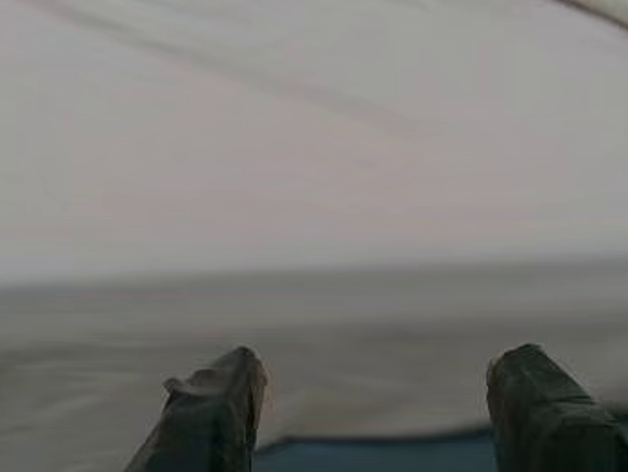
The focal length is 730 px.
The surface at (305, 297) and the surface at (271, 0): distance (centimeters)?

Straight line: 23.7cm.

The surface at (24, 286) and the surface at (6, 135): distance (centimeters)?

Straight line: 11.1cm.

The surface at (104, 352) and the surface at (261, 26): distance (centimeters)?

Straight line: 25.2cm.

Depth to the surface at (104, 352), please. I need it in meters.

Roughly 0.426m from the viewpoint.

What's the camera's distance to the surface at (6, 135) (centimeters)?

The camera is 46.0cm from the surface at (6, 135).

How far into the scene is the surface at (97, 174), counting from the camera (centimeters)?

It's 44.6cm away.

